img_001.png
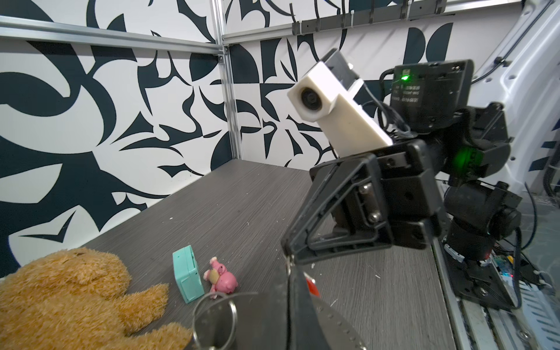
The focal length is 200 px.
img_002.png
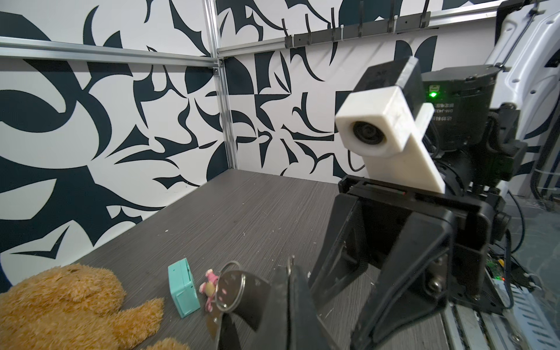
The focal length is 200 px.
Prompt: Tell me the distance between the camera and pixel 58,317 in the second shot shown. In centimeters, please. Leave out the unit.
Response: 24.2

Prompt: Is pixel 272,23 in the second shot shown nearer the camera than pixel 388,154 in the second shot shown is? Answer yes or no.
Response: No.

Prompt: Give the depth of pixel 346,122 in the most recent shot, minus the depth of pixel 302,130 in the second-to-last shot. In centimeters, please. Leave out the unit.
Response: -65.2

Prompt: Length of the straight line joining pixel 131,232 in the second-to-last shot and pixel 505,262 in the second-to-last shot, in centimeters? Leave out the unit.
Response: 79.0

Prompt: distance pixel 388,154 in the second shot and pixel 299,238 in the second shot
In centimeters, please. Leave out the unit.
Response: 39.0

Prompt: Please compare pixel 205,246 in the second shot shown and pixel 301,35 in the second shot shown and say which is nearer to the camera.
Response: pixel 205,246 in the second shot shown

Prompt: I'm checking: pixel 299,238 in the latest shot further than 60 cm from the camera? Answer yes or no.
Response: No.

